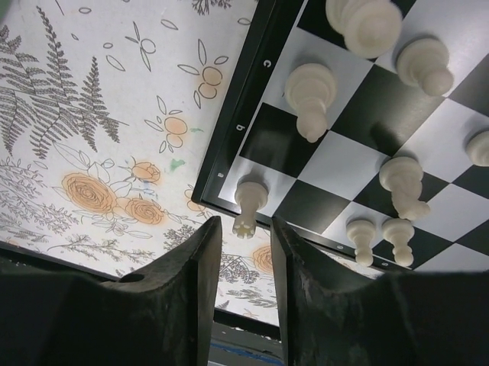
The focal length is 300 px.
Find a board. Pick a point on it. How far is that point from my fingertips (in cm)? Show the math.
Where the fingertips would meet: at (243, 225), depth ≈ 14.9 cm
Board: at (323, 184), depth ≈ 15.1 cm
Forward = object depth − fingertip depth = 15.1 − 14.9 = 0.2 cm
Right of the fingertips ≈ 4.0 cm
Down from the fingertips ≈ -2.0 cm
Total distance = √(forward² + right² + down²) = √(0.2² + 4.0² + (-2.0)²) = 4.5 cm
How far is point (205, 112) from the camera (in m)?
0.154
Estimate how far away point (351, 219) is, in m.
0.164
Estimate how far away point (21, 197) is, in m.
0.230
